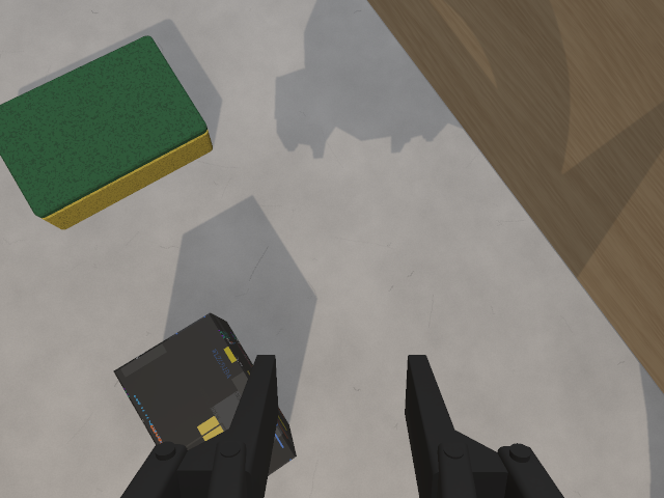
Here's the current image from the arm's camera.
(1) Is the box at column 195, row 387 set back farther from the camera than the sponge at column 100, row 133? Write 1 for yes and 0 for no.
Solution: 0
(2) Is the spot at column 500, row 200 farther from the camera than the spot at column 196, row 365? Write 1 for yes and 0 for no.
Solution: 1
(3) How far off is the spot at column 580, row 195 from whoever took this picture, in cm? No need to be exact. Use a full sentence.
Solution: The image puts the spot at column 580, row 195 at a depth of 125 centimetres.
(4) What distance is the spot at column 111, row 494 from the camera at, in cm? No need to be exact. Use a full sentence.
Solution: Along the camera's viewing axis, the spot at column 111, row 494 is 31 centimetres out.
(5) Range to the spot at column 496, row 387, in cm? No need to be exact. Use a full sentence.
Solution: The spot at column 496, row 387 is at a depth of 34 centimetres.
